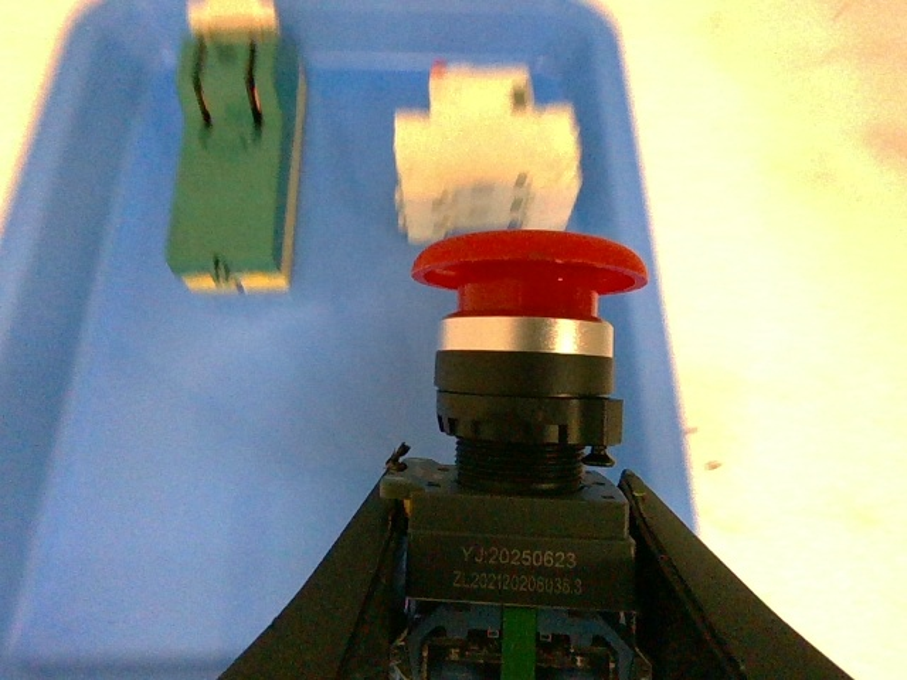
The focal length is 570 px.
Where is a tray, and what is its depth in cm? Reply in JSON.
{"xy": [115, 427], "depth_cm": 22.6}
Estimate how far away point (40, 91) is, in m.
0.286
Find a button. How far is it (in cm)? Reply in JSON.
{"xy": [523, 369], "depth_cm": 7.9}
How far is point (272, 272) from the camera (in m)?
0.234
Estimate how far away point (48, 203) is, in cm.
23.4
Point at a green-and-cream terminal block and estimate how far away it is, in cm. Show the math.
Location: (234, 186)
Endpoints: (180, 142), (301, 150)
Apparent span = sqrt((301 - 180)^2 + (150 - 142)^2) = 121 px
Actual span: about 5.2 cm
Depth = focal length * actual span / apparent span = 570 * 5.2 / 121 = 24.5 cm
